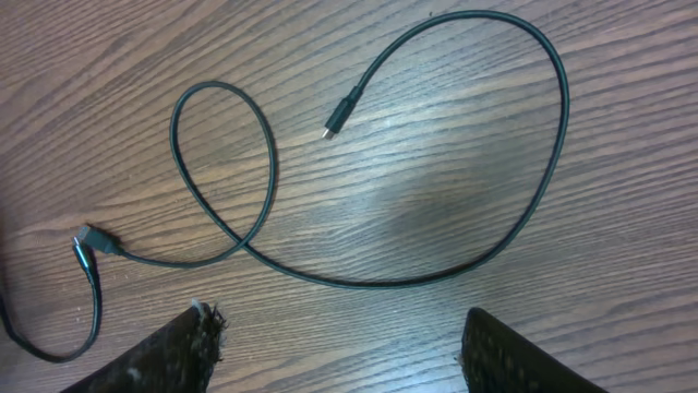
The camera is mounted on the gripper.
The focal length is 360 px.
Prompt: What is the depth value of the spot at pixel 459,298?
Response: approx. 246mm

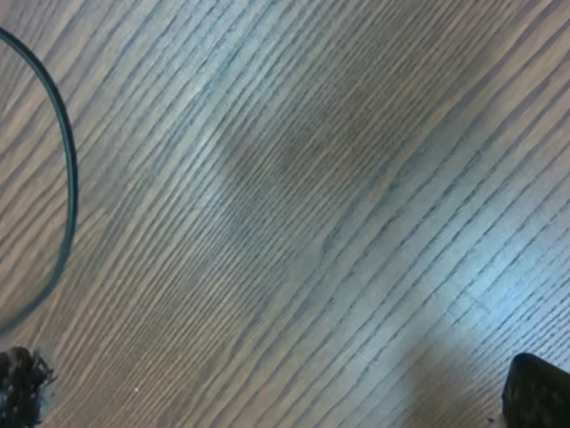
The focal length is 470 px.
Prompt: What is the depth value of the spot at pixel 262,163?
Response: approx. 230mm

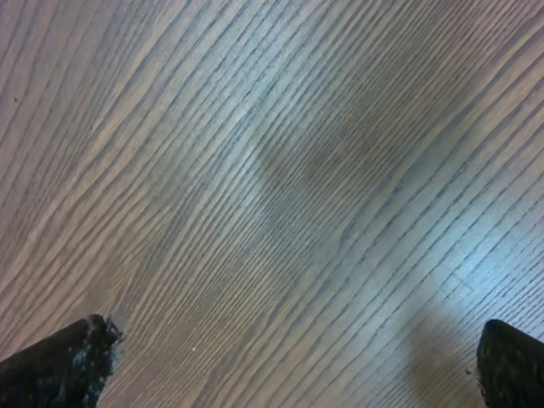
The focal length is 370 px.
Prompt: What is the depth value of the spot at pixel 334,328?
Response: approx. 257mm

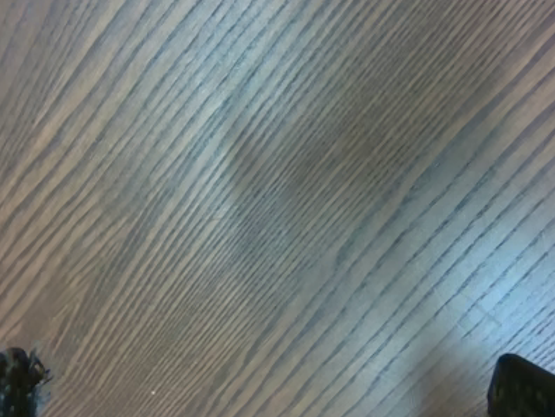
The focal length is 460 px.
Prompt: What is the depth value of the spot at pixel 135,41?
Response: approx. 220mm

